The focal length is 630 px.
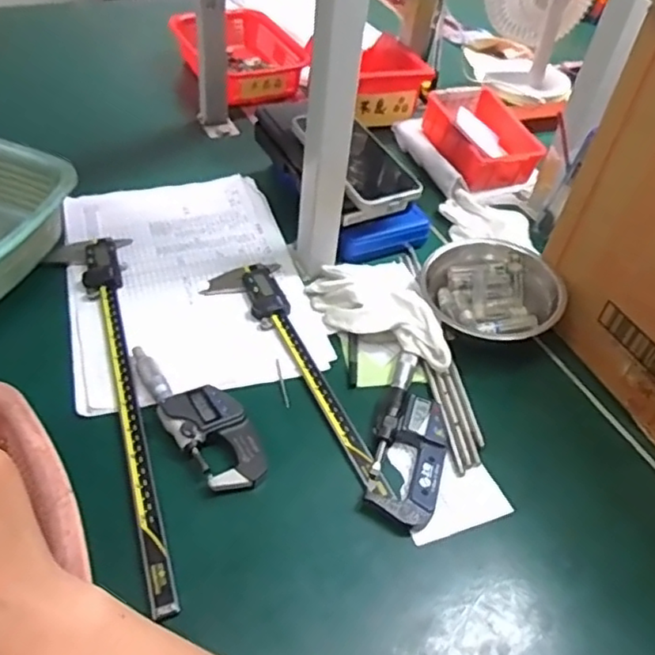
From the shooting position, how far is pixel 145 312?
56.2cm

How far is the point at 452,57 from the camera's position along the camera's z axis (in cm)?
90.0

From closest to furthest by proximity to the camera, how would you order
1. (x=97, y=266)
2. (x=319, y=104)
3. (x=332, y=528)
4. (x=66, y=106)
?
(x=332, y=528)
(x=319, y=104)
(x=97, y=266)
(x=66, y=106)

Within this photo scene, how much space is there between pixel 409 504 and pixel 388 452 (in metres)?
0.049

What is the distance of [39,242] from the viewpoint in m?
0.567

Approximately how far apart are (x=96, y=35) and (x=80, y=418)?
2.831 feet

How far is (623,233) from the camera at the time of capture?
0.507m

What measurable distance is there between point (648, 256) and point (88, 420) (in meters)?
0.455

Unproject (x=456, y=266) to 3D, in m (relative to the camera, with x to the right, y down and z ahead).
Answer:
(0.125, -0.059, 0.607)

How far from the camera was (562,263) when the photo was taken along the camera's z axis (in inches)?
22.34

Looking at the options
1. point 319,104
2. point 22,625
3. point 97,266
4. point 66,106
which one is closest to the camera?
point 22,625

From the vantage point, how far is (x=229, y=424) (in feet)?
1.577

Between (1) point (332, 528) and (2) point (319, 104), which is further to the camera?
(2) point (319, 104)

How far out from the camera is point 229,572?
1.356 ft

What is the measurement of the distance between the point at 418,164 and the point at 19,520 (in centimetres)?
69.5

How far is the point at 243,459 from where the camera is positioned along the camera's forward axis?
0.462 meters

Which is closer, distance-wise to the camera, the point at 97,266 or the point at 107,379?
the point at 107,379

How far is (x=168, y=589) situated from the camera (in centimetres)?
39.6

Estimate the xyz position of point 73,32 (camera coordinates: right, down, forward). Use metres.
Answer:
(-0.426, -0.494, 1.050)

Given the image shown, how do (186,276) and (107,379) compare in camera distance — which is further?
(186,276)

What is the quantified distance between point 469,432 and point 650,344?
164mm

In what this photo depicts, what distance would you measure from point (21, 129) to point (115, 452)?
0.837 m

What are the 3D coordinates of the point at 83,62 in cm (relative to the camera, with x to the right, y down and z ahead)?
(-42.8, -46.6, 109.9)
